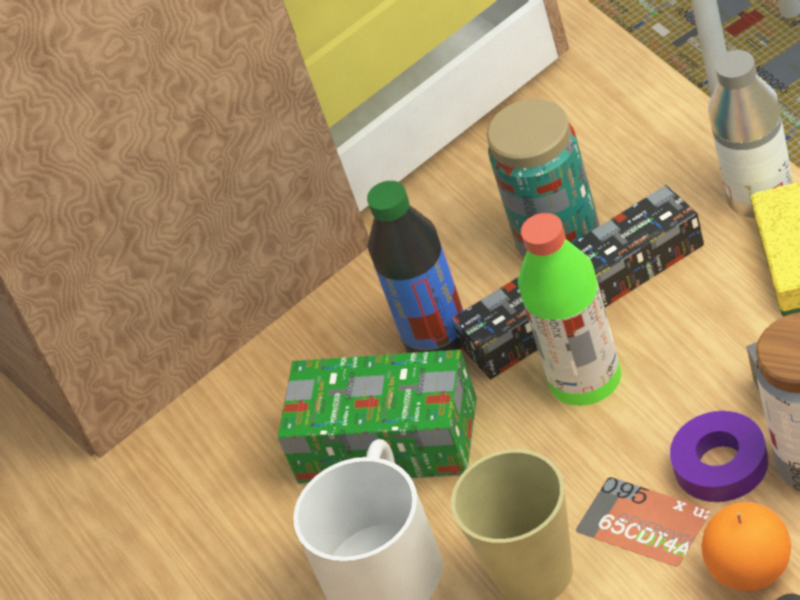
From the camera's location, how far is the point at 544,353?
1.871 m

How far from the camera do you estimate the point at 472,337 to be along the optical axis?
6.306ft

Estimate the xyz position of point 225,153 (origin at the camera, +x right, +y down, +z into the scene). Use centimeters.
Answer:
(-13.4, -11.3, 191.2)

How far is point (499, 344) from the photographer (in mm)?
1921

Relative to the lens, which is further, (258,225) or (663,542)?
(258,225)

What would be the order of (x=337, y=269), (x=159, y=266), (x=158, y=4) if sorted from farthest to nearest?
(x=337, y=269)
(x=159, y=266)
(x=158, y=4)

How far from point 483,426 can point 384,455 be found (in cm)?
9.8

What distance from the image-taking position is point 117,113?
1822 millimetres

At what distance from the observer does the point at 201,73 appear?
1.856 metres

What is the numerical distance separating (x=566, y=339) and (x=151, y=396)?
0.357 meters

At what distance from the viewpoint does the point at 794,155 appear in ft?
10.312

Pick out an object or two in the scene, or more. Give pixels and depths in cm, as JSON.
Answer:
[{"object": "jar", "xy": [540, 168], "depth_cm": 192.0}]

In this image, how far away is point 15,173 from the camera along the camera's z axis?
5.866 ft

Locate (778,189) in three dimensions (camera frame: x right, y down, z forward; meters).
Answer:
(0.298, -0.087, 1.956)

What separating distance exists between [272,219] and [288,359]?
0.116 meters

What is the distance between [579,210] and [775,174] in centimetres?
15.6

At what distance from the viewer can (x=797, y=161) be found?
10.286 ft

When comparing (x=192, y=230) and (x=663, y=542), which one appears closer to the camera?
(x=663, y=542)
